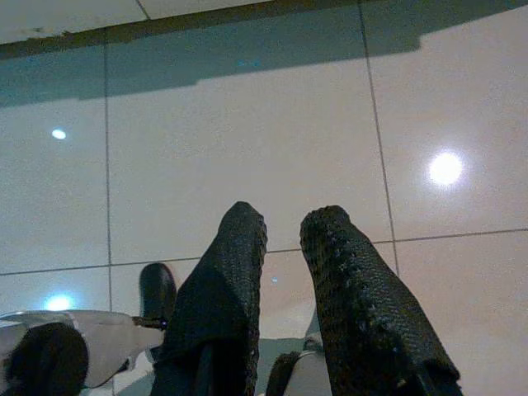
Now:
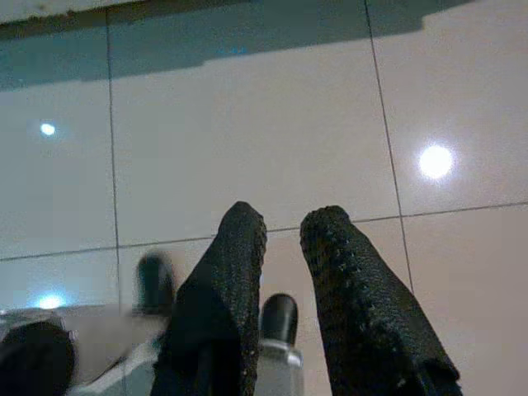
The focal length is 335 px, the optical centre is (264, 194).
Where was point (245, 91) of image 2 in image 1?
[239, 110]
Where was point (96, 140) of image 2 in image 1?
[92, 158]
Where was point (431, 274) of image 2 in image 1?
[424, 300]
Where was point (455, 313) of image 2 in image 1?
[449, 342]
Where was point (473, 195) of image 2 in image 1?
[469, 219]
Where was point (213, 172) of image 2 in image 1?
[205, 192]
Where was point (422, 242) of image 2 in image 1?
[416, 267]
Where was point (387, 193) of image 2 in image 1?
[380, 216]
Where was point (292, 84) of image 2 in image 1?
[286, 104]
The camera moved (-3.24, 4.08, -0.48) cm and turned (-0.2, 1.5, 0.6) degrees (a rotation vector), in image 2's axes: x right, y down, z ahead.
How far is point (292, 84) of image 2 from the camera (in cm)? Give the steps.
In image 1: (286, 104)
Lens distortion: small
Without the rotation = (286, 104) rotated by (0.2, -1.5, -0.6) degrees = (276, 103)
Disparity in y = 103 - 84 = 19 px
Pixels from centre = 103 - 194 = -91 px
Depth = (focal length * move down - pixels from centre * move ahead) / disparity = (335 * 4.08 - (-91) * (-0.48)) / 19 = (1366.8 - 43.68) / 19 = 1323.12 / 19 = 69.6 cm
